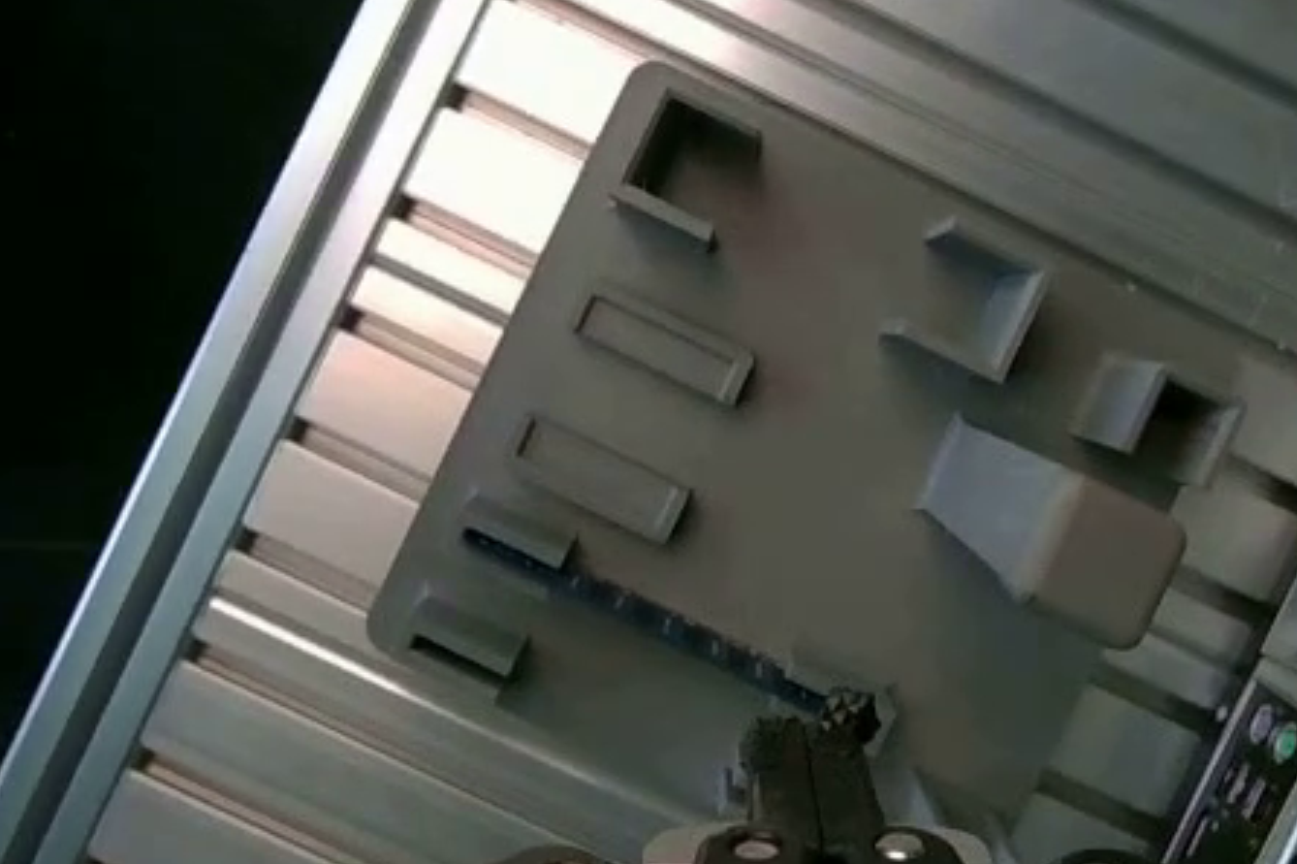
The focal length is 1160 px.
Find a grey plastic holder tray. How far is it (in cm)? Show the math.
Location: (772, 350)
Edge pixels: (677, 786), (961, 196)
Span in pixels = √((961 - 677)² + (786 - 196)²) = 655 px
Actual span ≈ 20.9 cm
Distance from the camera = focal length × actual span / span in pixels = 1160 × 20.9 / 655 = 37.0 cm
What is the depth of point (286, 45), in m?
1.188
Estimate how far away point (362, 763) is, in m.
0.372
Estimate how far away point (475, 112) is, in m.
0.379
